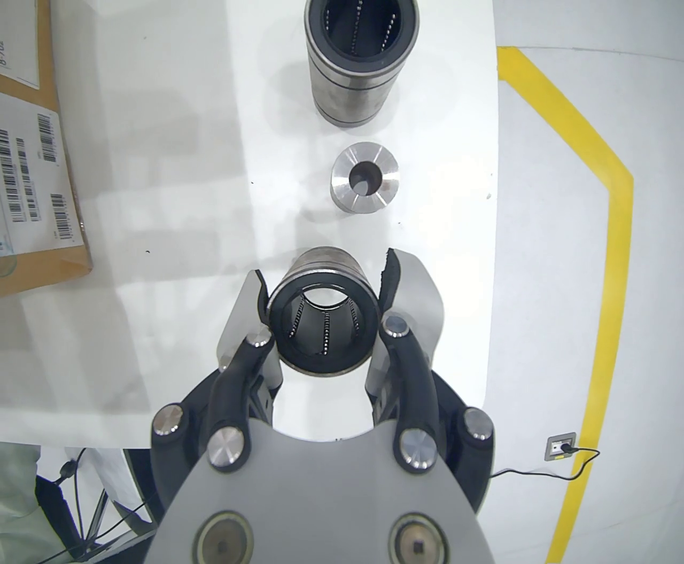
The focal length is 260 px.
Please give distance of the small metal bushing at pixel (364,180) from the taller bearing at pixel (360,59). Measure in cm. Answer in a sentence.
Measured point to point, the small metal bushing at pixel (364,180) and the taller bearing at pixel (360,59) are 5.5 cm apart.
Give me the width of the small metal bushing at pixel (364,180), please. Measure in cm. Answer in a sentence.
The span of the small metal bushing at pixel (364,180) from edge to edge is 3.7 cm.
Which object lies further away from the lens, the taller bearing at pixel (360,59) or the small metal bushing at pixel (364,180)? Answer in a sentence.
Of the taller bearing at pixel (360,59) and the small metal bushing at pixel (364,180), the camera is farther from the small metal bushing.
